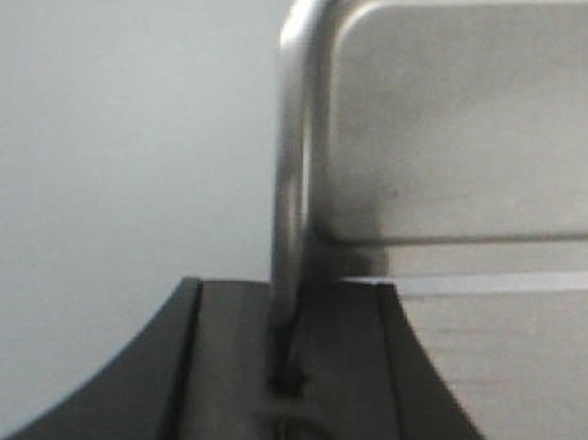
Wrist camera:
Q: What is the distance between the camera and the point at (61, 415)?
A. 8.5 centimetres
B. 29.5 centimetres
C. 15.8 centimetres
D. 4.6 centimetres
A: A. 8.5 centimetres
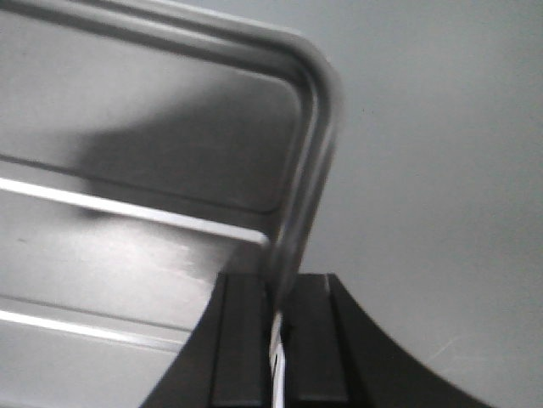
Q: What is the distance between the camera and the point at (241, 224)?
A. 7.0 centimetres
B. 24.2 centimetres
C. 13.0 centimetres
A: C. 13.0 centimetres
